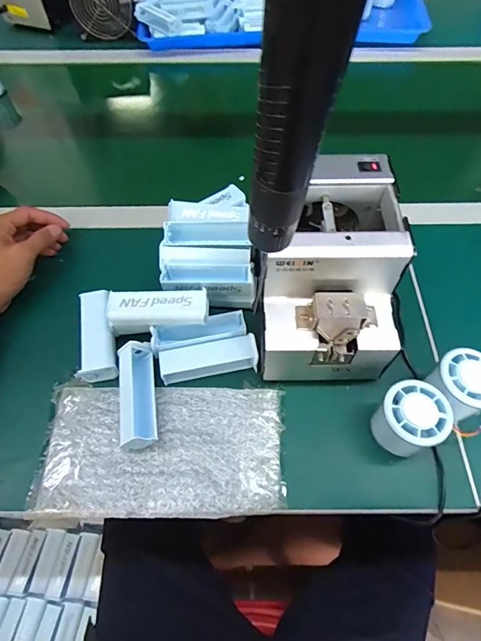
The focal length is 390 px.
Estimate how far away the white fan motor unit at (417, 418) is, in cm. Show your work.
Endpoints: (370, 419), (454, 419)
Physical span ≈ 7.8 cm
Span in the image = 454 − 370 = 84 px
Depth = focal length × physical span / span in the image = 390 × 7.8 / 84 = 36.2 cm
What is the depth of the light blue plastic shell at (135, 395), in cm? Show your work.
Endpoints: (136, 340), (138, 449)
Physical span ≈ 10.8 cm
Span in the image = √((138 − 136)² + (449 − 340)²) = 109 px
Depth = focal length × physical span / span in the image = 390 × 10.8 / 109 = 38.6 cm
